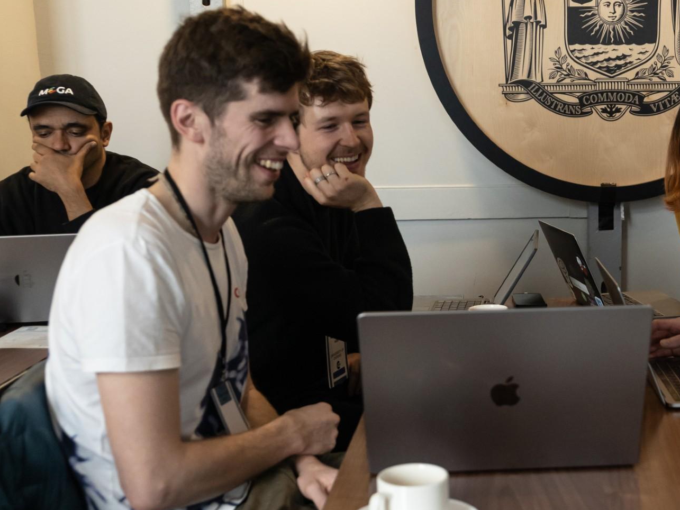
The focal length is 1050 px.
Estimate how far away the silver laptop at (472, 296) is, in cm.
262.7
